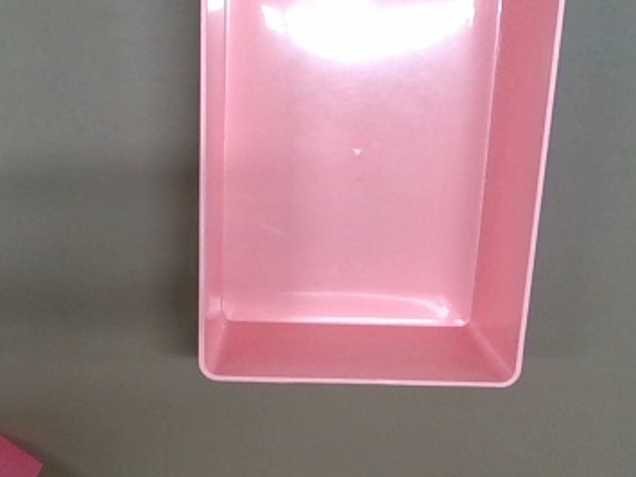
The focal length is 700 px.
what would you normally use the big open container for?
it's normally used for holding or sorting small items.
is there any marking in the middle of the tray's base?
yes, there's a tiny pale spot near the middle of the base.
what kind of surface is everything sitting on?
a plain grey surface
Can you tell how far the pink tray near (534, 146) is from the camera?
501 mm
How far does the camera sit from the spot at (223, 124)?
553 mm
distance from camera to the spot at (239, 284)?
602 mm
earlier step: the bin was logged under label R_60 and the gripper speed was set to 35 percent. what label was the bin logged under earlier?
the bin was logged under label R_60.
